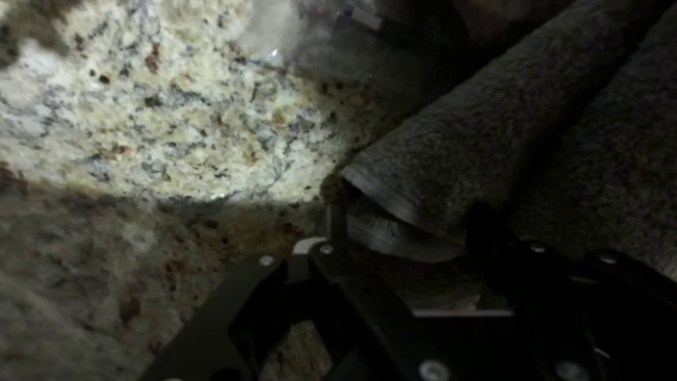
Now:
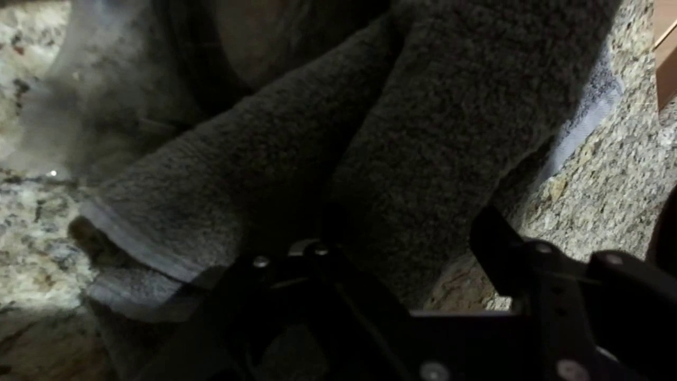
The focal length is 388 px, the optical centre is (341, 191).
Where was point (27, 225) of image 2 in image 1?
[245, 103]
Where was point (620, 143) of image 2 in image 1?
out of view
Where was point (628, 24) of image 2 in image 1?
out of view
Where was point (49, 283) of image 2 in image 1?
[253, 159]
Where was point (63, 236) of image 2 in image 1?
[269, 120]
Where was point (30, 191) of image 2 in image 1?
[251, 73]
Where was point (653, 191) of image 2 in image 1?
out of view
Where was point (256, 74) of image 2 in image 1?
out of view
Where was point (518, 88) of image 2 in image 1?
out of view
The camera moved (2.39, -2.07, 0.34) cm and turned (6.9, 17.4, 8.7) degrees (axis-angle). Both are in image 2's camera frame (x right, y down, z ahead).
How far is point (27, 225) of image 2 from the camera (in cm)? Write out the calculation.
In image 1: (245, 103)
Lens distortion: small
Corrected for the turn = (245, 103) rotated by (-6.9, -17.4, -8.7) degrees = (98, 169)
Parallax in x = 98 - 27 = 71 px
Pixels from centre = 98 - 341 = -243 px
Depth = (focal length * move right - pixels from centre * move ahead) / parallax = (388 * 2.39 - (-243) * 0.34) / 71 = (927.32 - (-82.62)) / 71 = 1009.94 / 71 = 14.2 cm
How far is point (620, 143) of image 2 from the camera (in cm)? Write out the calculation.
In image 1: out of view, so can't triangulate
Depth ≈ 35.9 cm
